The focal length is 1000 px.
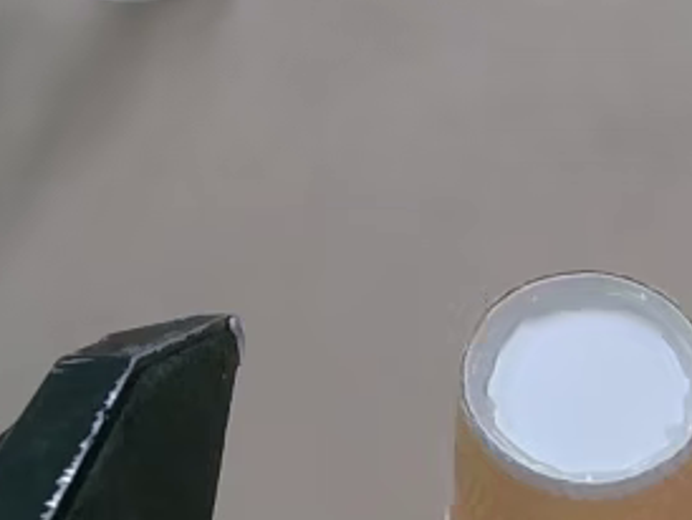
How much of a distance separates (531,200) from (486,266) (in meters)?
0.031

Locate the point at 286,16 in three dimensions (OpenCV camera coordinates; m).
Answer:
(-0.022, -0.099, 0.416)

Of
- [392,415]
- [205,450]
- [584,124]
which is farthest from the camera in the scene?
[584,124]

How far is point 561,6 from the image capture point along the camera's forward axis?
1.291ft

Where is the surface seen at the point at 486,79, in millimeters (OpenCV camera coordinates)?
(54, -67, 373)

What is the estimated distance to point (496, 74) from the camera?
374mm

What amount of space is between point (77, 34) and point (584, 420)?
1.012 ft

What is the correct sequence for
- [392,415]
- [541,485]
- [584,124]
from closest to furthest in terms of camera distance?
[541,485] < [392,415] < [584,124]

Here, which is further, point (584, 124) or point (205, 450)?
point (584, 124)

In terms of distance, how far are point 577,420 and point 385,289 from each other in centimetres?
13.3

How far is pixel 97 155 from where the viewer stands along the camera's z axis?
14.93 inches

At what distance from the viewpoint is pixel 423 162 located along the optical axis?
0.351 metres

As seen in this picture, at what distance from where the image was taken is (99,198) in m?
0.365

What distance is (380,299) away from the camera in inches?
12.48

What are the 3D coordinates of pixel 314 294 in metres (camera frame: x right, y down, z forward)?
(-0.009, 0.011, 0.322)

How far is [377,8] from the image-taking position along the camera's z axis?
41.0 centimetres

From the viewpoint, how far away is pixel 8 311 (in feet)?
1.111

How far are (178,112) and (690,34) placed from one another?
0.646 ft

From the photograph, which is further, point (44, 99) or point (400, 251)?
point (44, 99)

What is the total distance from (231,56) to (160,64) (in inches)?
1.11

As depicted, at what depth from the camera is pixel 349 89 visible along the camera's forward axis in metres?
0.381

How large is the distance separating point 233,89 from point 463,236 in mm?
117
